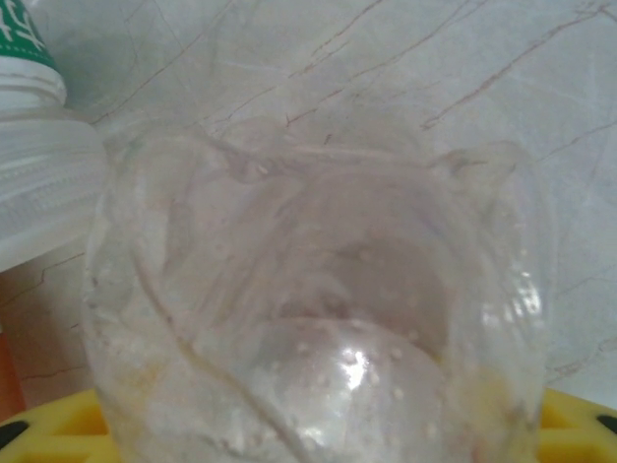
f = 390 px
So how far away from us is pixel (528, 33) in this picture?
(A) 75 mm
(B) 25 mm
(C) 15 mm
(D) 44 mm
A
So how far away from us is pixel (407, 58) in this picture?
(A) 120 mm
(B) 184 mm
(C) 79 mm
C
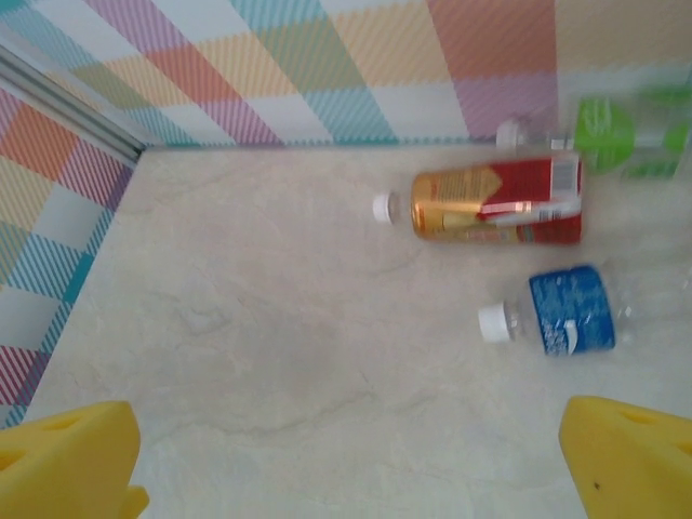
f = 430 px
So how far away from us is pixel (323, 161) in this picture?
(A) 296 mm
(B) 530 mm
B
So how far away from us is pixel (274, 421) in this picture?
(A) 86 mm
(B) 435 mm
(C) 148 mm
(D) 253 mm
B
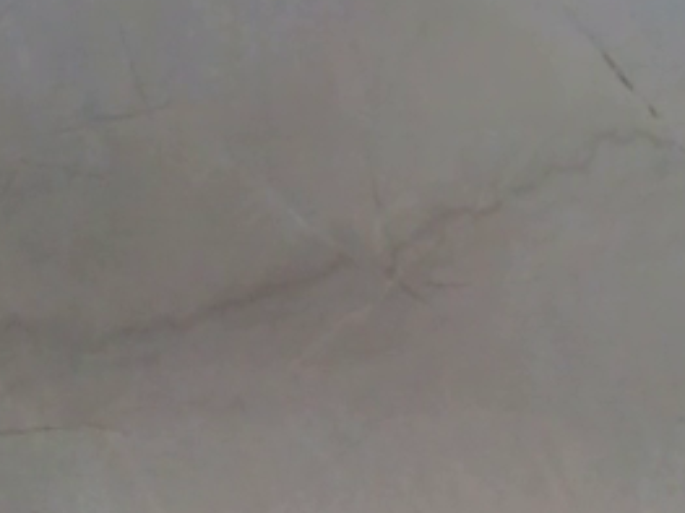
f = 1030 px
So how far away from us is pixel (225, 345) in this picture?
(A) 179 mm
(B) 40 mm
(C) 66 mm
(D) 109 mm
A
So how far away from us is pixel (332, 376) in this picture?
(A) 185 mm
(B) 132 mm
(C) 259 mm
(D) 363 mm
A
